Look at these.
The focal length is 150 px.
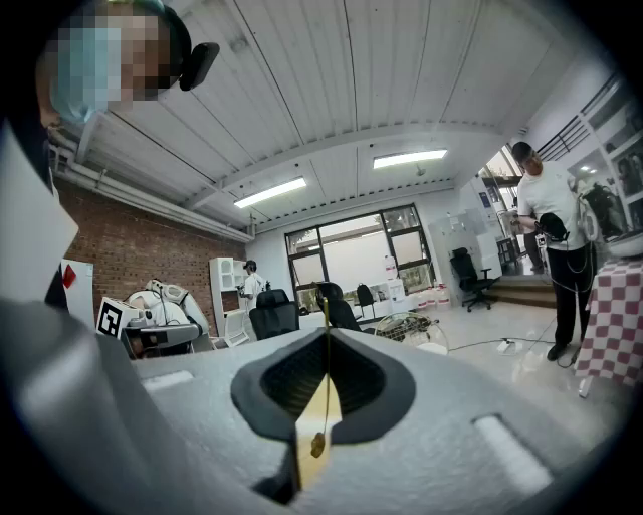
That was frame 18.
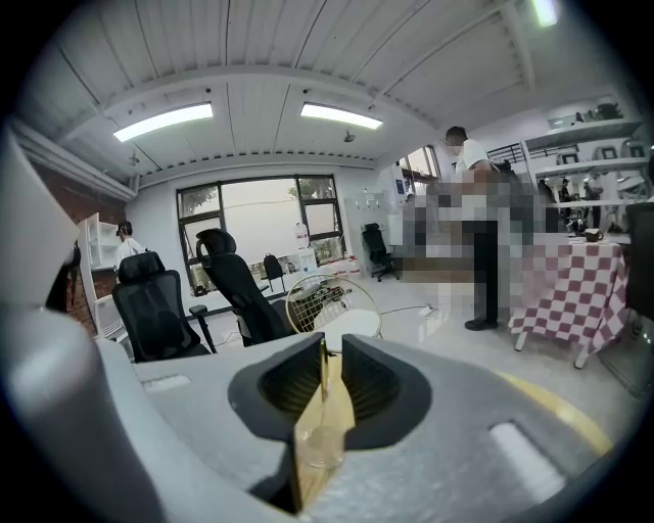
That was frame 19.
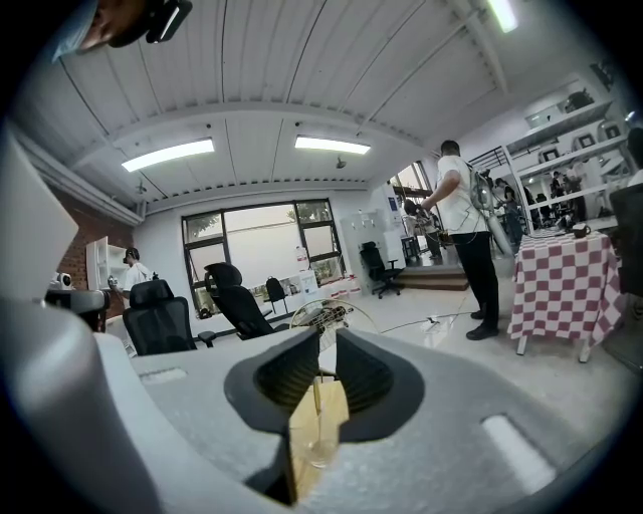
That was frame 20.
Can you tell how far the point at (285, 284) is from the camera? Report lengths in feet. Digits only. 11.8
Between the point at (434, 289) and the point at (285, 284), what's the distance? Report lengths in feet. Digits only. 10.6
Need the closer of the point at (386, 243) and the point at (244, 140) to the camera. point at (244, 140)
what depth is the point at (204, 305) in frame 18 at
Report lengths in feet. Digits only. 8.3
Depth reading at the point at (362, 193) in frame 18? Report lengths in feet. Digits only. 11.7
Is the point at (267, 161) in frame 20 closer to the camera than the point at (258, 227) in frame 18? Yes.
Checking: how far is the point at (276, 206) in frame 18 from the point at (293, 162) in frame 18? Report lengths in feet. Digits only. 5.3
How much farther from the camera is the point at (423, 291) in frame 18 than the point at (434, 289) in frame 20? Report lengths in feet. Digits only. 1.8
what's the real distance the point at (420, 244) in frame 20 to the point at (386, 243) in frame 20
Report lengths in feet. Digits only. 8.5
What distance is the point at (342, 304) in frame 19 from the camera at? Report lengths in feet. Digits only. 7.6
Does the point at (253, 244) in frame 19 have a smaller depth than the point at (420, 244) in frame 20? Yes.
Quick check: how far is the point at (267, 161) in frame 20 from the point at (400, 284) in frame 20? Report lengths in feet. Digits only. 12.6
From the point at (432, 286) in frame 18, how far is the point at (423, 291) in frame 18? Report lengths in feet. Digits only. 2.1
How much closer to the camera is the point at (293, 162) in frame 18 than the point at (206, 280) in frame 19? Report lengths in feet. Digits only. 2.7
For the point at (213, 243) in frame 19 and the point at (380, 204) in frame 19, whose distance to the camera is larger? point at (380, 204) in frame 19
